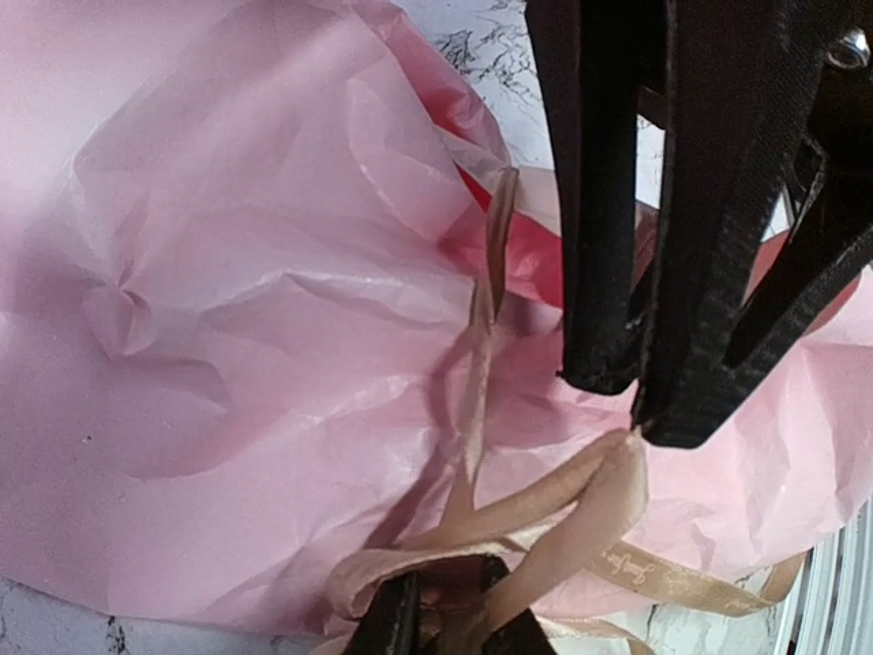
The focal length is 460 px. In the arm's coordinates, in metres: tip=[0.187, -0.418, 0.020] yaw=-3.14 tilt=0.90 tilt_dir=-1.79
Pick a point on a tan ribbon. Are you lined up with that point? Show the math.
Tan ribbon: pixel (574, 494)
Going straight down, the gripper lands at: (449, 576)
Offset right in the picture ≈ 0.014 m
Offset up in the picture ≈ 0.015 m
Picture right, in the arm's axes = (cos(yaw), sin(yaw)) = (cos(-3.14), sin(-3.14)) = (-1.000, -0.002)
Picture up, in the arm's axes = (-sin(yaw), cos(yaw)) = (0.002, -1.000)
Move = offset right × picture right + offset up × picture up = 0.014 × (-1.000, -0.002) + 0.015 × (0.002, -1.000) = (-0.014, -0.015) m
Target = tip + move = (0.187, -0.418) + (-0.014, -0.015) = (0.173, -0.433) m
Distance to move = √((-0.014)² + (-0.015)²) = 0.021 m
Lined up (within 0.02 m)? 0.021 ≥ 0.02, so no
